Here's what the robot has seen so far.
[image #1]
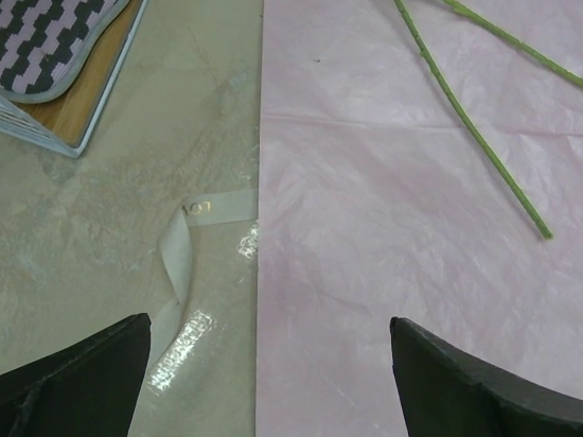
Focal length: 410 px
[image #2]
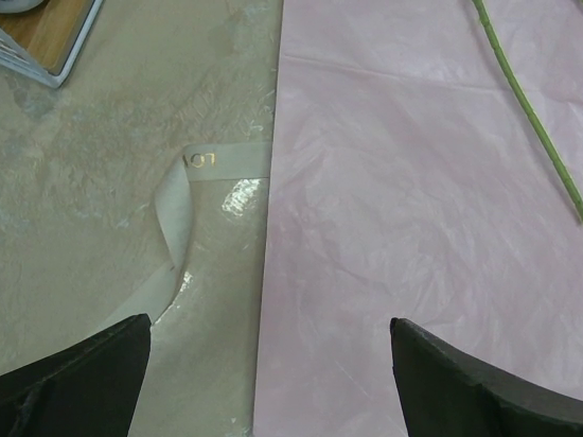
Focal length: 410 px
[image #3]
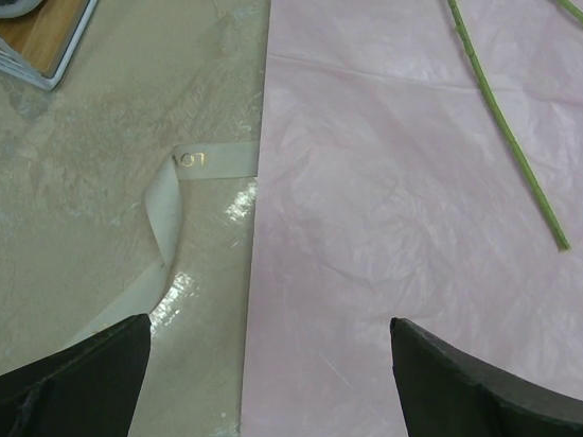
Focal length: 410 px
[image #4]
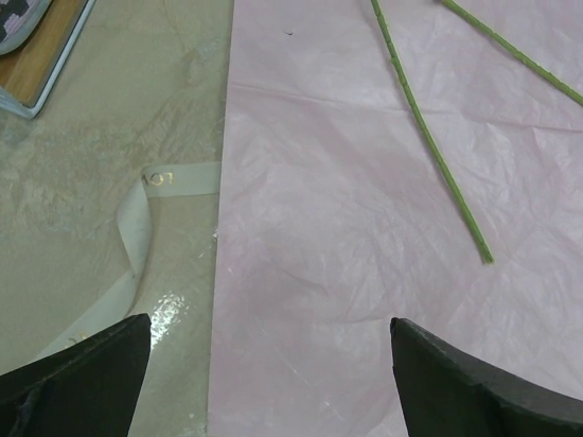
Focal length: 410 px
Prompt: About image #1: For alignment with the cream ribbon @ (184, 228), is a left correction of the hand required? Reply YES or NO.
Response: YES

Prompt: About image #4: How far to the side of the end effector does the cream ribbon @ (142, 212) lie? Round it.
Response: left 0.10 metres

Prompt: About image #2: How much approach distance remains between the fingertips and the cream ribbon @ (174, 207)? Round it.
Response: 0.12 metres

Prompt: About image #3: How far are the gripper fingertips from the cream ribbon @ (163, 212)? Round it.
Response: 0.15 metres

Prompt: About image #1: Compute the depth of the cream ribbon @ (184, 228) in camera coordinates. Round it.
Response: 0.31 metres

